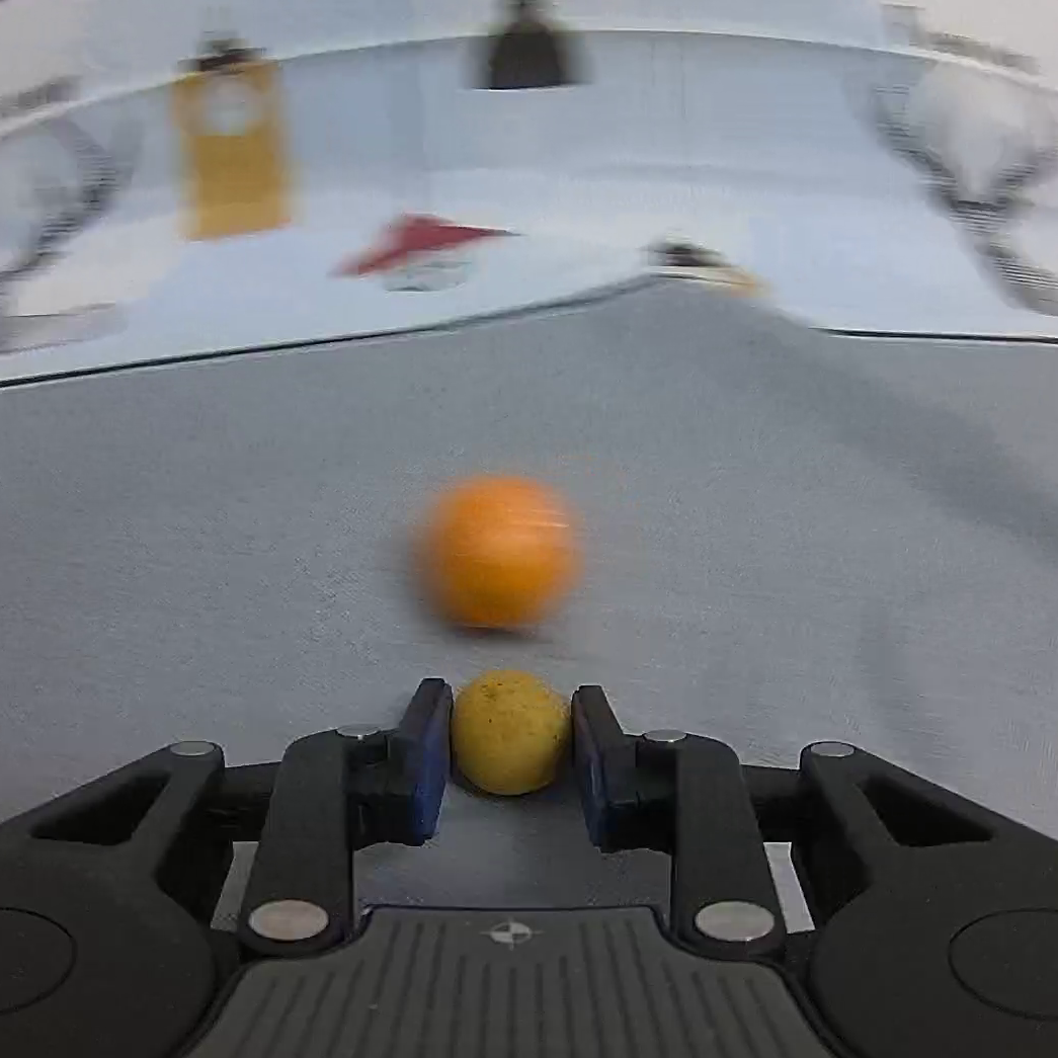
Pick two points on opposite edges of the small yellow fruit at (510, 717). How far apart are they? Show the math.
True span ~ 2.3 cm
Endpoints: (510, 670), (510, 797)
Span in pixels = 797 - 670 = 127 px
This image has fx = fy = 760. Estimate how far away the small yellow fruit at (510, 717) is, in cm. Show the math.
Distance from the camera = focal length * true span / span in pixels = 760 * 2.3 / 127 = 13.8 cm
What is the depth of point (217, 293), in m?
0.33
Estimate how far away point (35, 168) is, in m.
0.34
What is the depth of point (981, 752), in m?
0.15
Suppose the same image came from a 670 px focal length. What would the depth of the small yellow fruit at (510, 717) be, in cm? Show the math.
Distance from the camera = focal length * true span / span in pixels = 670 * 2.3 / 127 = 12.1 cm
